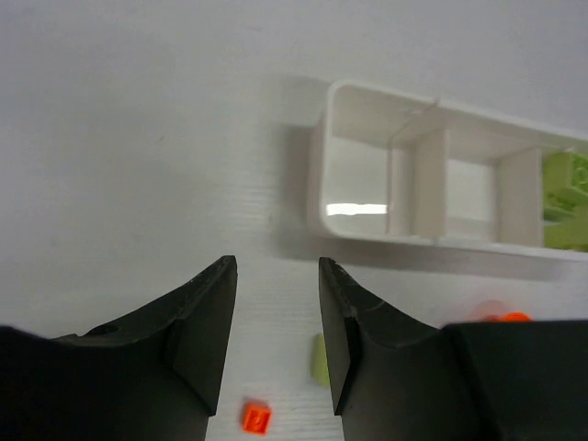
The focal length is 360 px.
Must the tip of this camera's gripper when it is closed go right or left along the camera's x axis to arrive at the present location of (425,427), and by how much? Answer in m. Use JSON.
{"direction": "right", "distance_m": 0.022}

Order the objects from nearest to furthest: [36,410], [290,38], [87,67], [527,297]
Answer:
[36,410]
[87,67]
[290,38]
[527,297]

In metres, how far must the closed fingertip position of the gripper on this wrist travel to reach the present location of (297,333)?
0.119

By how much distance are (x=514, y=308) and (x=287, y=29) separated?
0.983 ft

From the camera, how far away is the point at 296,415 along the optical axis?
0.246m

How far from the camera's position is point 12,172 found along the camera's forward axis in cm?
21.7

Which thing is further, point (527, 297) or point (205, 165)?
point (527, 297)

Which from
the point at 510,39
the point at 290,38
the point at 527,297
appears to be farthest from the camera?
the point at 510,39

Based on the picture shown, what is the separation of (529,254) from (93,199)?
0.946 ft

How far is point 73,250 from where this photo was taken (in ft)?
0.724

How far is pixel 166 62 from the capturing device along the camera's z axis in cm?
25.1

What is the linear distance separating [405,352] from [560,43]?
45.8cm

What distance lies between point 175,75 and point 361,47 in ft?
0.502

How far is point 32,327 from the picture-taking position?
20.9 cm

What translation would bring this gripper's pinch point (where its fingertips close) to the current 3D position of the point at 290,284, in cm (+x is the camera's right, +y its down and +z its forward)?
(0.2, 2.5, 10.6)

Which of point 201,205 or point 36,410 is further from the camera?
point 201,205

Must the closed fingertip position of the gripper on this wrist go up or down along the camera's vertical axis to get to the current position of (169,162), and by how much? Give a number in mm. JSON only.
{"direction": "up", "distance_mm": 59}

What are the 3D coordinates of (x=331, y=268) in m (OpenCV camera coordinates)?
(0.012, 0.015, 0.125)

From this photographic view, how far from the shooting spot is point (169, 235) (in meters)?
0.237

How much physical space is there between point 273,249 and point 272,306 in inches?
1.56

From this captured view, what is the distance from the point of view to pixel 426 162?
275 millimetres

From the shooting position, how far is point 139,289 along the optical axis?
0.228 meters

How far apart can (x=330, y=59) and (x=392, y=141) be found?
0.271 ft

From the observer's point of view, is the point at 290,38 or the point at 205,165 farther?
the point at 290,38

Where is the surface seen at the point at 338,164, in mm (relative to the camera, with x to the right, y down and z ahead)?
(32, -47, 276)

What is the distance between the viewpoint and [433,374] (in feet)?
0.135

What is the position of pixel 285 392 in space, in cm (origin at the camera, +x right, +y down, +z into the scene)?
(-0.8, 11.5, 24.5)
